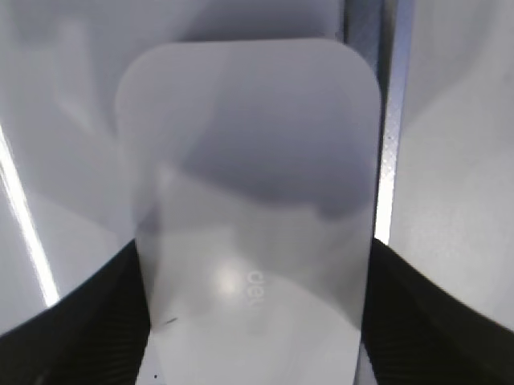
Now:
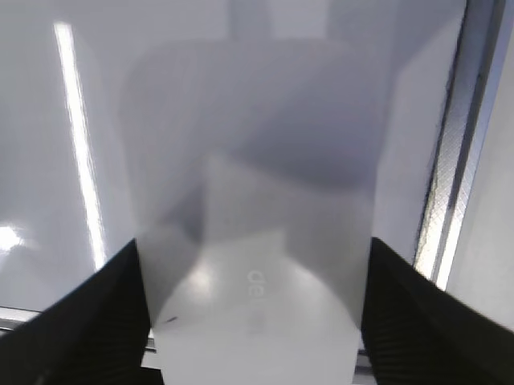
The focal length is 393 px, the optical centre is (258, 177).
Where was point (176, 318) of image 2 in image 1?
moved
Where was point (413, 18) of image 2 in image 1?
out of view
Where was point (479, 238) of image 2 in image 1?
[421, 202]
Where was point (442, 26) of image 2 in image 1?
out of view
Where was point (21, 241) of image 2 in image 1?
out of view
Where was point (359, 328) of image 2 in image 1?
on the gripper
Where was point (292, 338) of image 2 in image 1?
out of view
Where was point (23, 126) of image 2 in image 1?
out of view
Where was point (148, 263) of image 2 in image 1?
on the gripper
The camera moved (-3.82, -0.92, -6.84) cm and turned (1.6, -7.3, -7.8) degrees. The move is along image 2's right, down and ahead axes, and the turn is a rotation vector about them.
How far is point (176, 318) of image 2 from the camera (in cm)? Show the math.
Same point in image 1: it moved, so can't triangulate
Estimated depth ≈ 11.3 cm
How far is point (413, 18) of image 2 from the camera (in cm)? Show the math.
Same point in image 1: out of view, so can't triangulate
Estimated depth ≈ 15.9 cm
